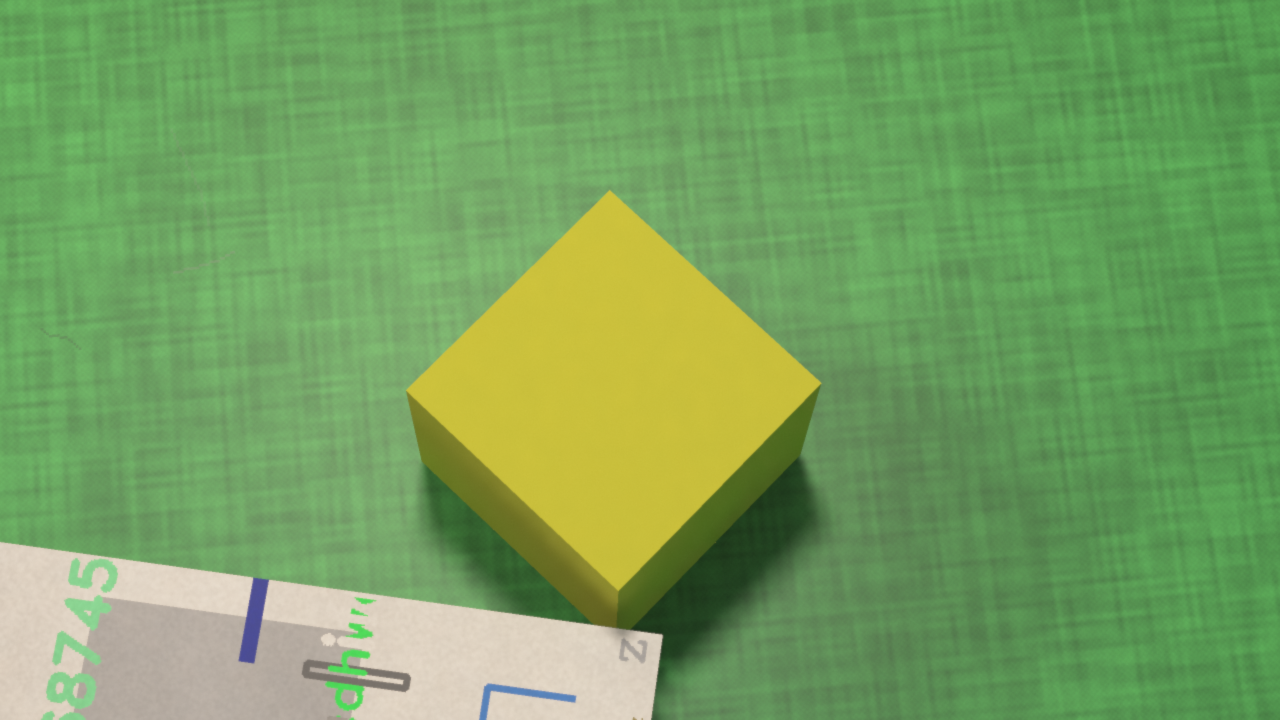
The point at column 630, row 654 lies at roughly 16.9in from the camera.
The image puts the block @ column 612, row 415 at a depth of 16.7in.
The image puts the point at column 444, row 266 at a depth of 18.7in.
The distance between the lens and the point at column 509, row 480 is 16.6in.
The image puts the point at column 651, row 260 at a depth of 16.9in.
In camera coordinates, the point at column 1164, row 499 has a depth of 18.3in.
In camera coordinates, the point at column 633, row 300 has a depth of 16.9in.
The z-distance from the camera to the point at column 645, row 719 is 16.8in.
